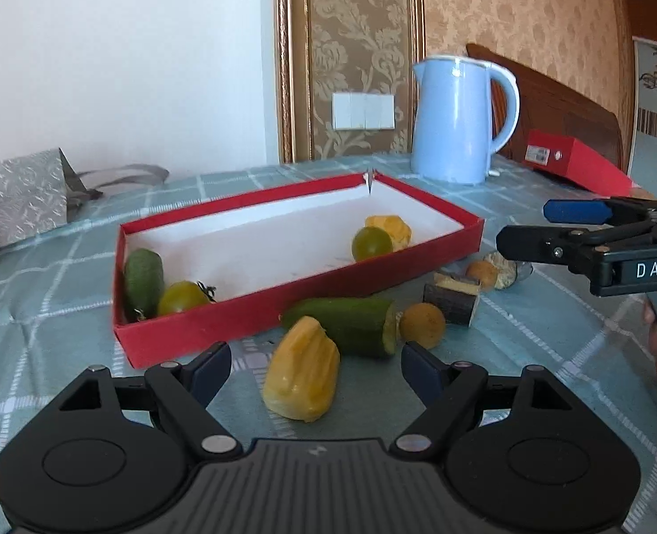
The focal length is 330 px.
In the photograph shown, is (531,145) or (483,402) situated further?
(531,145)

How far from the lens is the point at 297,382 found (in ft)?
0.47

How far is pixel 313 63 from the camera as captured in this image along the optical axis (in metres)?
0.64

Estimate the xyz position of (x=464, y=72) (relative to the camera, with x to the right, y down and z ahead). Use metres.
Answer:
(0.240, -0.338, 0.471)

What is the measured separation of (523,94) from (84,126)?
52.98 inches

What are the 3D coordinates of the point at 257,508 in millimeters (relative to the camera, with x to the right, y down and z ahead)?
(-11, 39, 43)

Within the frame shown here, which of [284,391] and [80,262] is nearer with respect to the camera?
[284,391]

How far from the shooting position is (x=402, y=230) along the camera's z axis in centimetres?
30.4

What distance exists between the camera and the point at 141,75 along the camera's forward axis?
1.837 feet

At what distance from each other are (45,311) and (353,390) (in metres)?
0.27

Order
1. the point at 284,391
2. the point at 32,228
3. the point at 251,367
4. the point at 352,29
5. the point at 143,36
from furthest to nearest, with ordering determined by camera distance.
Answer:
the point at 352,29, the point at 143,36, the point at 32,228, the point at 251,367, the point at 284,391

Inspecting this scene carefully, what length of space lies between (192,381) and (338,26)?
79.0cm

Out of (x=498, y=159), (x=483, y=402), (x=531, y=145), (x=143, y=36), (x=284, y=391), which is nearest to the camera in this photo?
(x=483, y=402)

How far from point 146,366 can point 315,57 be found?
0.71 metres

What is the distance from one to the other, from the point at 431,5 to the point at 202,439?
1106 millimetres

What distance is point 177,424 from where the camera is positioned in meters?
0.06

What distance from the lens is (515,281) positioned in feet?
0.81

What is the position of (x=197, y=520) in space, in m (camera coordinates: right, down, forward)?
(-0.020, 0.040, 0.038)

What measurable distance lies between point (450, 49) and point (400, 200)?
31.08 inches

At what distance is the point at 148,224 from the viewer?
1.012ft

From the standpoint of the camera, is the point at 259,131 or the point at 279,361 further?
the point at 259,131

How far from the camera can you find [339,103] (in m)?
0.71

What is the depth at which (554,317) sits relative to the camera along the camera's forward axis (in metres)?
0.22
